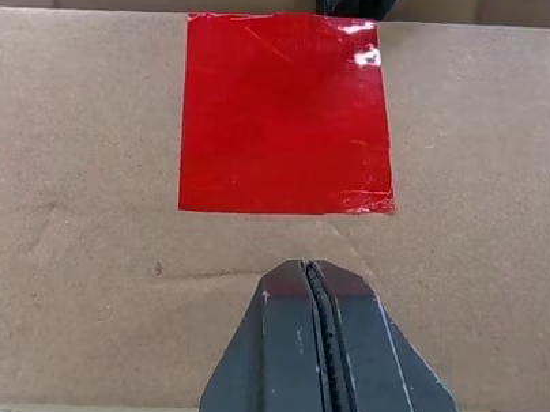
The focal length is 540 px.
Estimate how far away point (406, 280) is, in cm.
10.8
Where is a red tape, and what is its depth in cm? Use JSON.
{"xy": [286, 136], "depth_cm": 11.8}
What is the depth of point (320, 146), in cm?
11.7
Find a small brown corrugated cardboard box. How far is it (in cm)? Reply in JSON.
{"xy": [56, 283], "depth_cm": 10.4}
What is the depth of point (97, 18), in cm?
12.6
